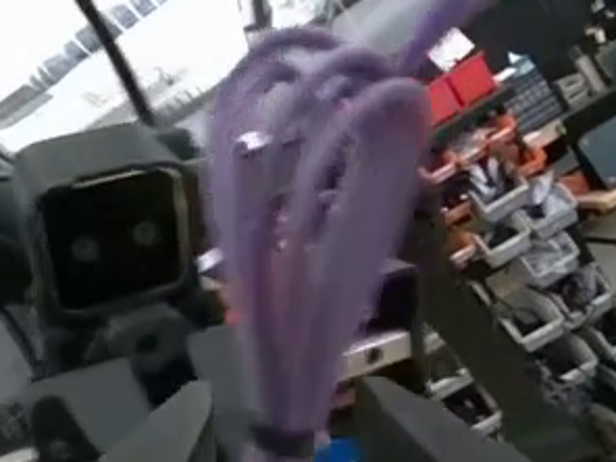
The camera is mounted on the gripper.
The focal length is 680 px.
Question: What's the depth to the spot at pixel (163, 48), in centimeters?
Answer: 372.8 centimeters

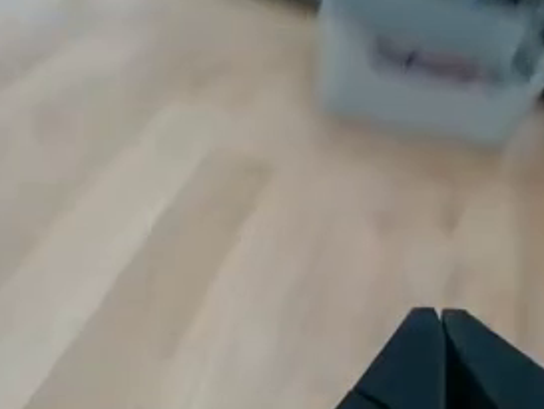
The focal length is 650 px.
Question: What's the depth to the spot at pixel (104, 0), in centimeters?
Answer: 61.0 centimeters

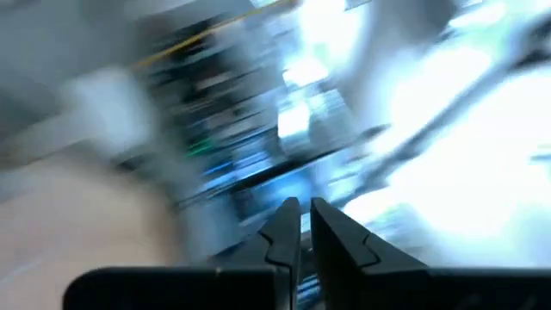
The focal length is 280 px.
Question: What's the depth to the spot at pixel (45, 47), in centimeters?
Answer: 196.0 centimeters

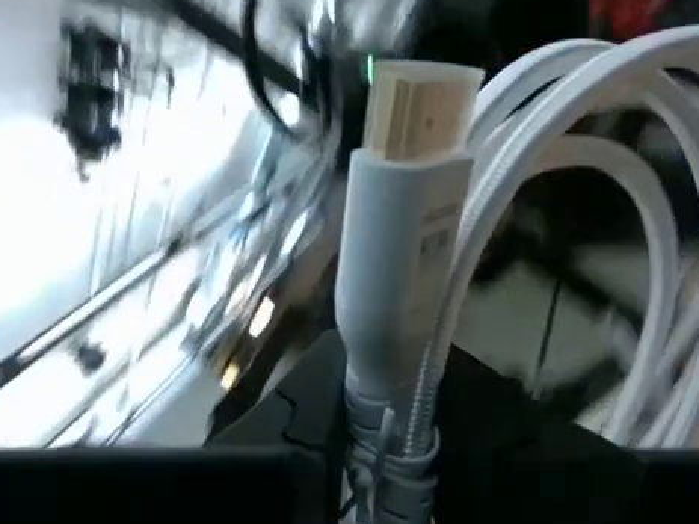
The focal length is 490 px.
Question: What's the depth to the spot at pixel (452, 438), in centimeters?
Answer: 7.2 centimeters

